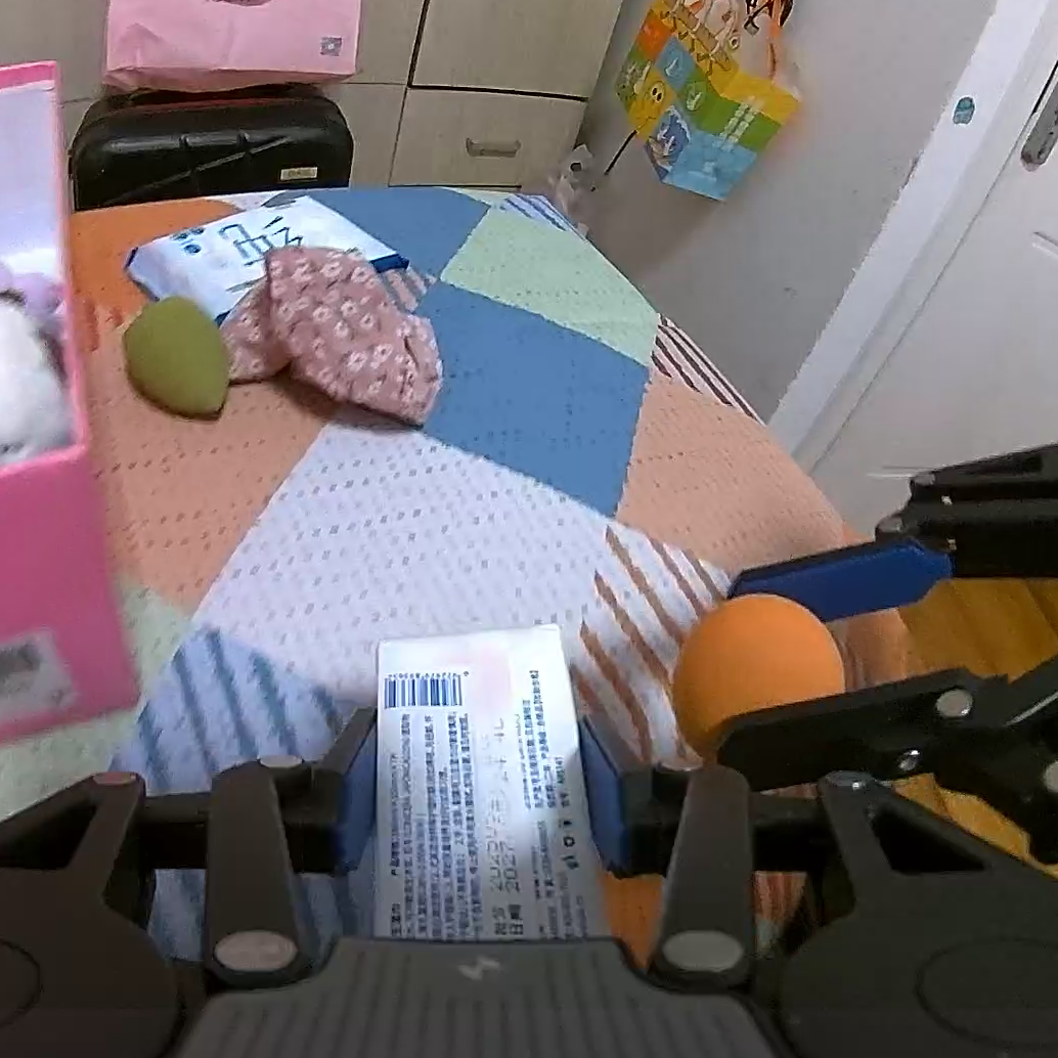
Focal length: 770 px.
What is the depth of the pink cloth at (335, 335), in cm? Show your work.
Real size ~ 5.3 cm
Endpoints: (323, 391), (355, 254)
Size in the image = sqrt((355 - 323)**2 + (391 - 254)**2) = 141 px
Distance = focal length * real size / size in the image = 770 * 5.3 / 141 = 28.9 cm
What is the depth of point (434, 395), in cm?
30.7
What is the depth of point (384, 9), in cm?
89.2
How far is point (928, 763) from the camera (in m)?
0.123
